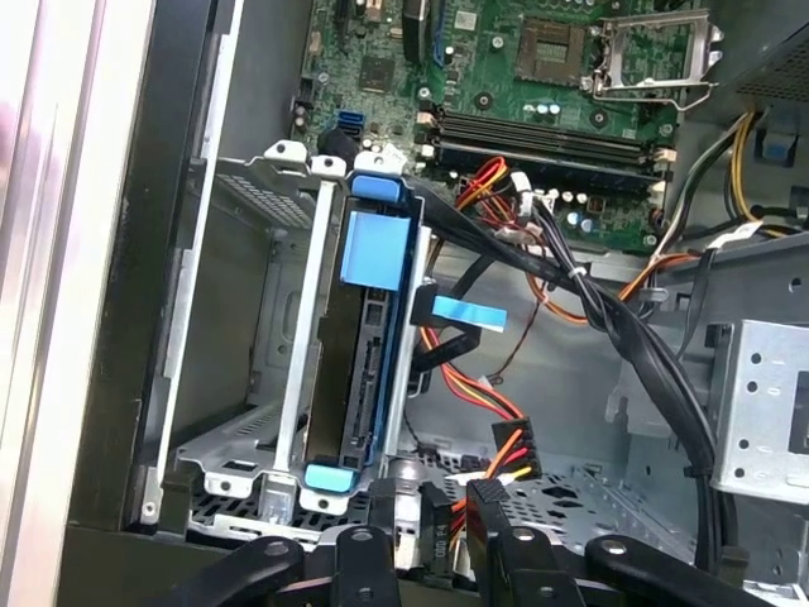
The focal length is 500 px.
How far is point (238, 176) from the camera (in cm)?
20.4
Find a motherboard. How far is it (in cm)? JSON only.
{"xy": [448, 85], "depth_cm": 32.3}
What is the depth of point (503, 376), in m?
0.34
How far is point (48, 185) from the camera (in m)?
0.35
